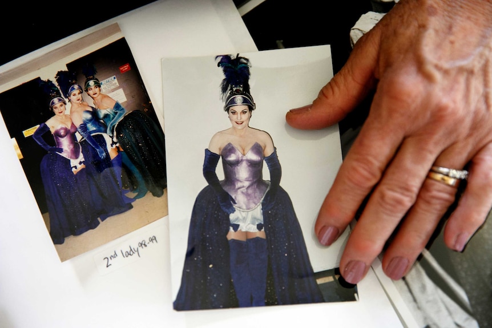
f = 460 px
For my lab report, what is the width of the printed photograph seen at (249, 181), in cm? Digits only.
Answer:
9.8
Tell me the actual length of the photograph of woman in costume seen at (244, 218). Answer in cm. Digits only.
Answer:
14.5
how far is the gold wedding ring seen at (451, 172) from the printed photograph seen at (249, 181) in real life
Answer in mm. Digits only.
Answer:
112
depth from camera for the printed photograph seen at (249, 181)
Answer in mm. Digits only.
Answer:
277
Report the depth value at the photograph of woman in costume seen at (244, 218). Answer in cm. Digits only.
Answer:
27.3
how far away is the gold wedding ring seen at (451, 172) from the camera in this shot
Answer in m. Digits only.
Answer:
0.250
